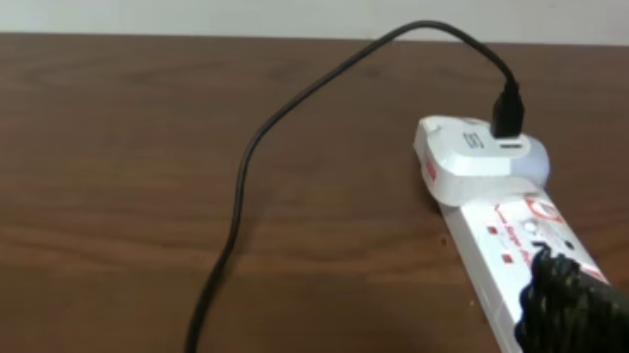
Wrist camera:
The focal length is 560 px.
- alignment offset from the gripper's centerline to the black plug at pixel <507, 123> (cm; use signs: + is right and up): (16.2, -6.9)
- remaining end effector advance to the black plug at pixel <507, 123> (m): 0.234
